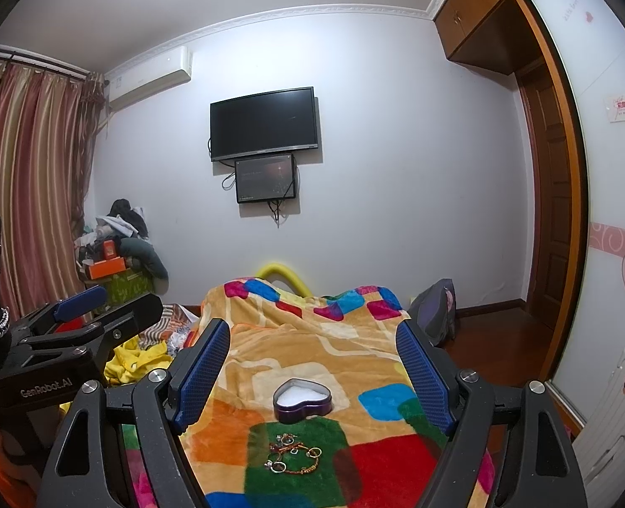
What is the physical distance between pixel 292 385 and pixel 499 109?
7.493ft

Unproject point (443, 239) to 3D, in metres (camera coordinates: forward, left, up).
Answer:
(1.657, -0.922, 0.103)

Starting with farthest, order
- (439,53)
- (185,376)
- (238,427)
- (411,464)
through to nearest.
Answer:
(439,53), (238,427), (411,464), (185,376)

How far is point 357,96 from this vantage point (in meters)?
1.493

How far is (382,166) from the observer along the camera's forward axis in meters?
1.583

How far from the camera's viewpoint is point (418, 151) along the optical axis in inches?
60.86

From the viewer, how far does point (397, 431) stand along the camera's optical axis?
12.00 inches

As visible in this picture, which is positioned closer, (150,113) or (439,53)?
(439,53)

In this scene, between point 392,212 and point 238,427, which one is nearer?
point 238,427

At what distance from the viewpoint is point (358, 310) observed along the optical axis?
946 mm

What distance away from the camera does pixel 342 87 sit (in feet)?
4.874

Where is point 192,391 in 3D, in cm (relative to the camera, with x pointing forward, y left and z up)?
(8.1, 4.6, -5.2)

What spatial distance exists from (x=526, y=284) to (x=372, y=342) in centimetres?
188.0

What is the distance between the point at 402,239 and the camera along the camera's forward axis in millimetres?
1674

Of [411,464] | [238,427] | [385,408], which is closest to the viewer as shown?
[411,464]

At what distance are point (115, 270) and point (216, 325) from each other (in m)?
1.788

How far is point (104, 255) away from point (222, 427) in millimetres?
1636

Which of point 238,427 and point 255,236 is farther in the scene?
point 255,236

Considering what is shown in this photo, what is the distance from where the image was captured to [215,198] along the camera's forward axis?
1684mm

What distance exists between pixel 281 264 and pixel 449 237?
1.194 m

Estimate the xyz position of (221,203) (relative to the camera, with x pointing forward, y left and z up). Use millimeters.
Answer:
(1689, 629, 352)

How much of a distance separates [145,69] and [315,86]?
1.426 metres

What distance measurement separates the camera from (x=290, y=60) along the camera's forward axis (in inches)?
57.32
